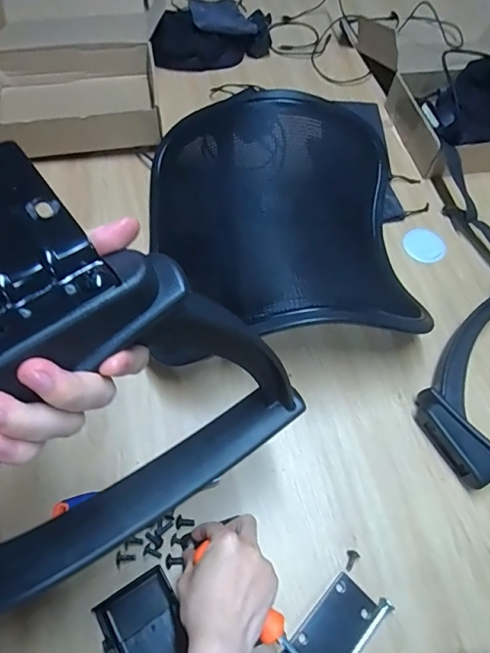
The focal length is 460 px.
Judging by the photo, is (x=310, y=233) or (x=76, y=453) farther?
(x=310, y=233)

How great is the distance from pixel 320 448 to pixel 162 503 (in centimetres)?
25.5

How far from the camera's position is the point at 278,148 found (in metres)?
0.743

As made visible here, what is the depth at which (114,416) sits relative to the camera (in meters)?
0.570

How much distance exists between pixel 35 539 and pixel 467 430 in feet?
1.567

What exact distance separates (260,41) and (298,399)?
83.4 cm

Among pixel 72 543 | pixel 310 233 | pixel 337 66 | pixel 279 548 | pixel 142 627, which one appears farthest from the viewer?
pixel 337 66

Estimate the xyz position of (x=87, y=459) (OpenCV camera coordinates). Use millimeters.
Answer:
(-189, 159, 548)

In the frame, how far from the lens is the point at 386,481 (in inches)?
22.09

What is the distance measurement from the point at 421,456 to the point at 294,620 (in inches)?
9.59

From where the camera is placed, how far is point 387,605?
1.610 ft

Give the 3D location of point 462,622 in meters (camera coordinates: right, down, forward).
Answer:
(0.238, 0.323, 0.500)

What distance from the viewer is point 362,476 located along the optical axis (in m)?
0.563

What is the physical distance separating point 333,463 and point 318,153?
0.474 meters

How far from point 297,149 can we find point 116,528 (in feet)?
2.002

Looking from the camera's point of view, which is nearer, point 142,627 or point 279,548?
point 142,627

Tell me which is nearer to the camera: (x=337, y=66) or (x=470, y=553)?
(x=470, y=553)

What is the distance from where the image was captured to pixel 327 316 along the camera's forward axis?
1.662 feet

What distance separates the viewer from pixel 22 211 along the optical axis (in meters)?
0.243

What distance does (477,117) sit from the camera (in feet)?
2.737

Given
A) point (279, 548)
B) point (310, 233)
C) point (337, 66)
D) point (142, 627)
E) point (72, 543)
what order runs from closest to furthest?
point (72, 543) < point (142, 627) < point (279, 548) < point (310, 233) < point (337, 66)

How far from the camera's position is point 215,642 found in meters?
0.359

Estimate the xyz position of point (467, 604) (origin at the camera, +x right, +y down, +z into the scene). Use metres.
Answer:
(0.248, 0.310, 0.511)
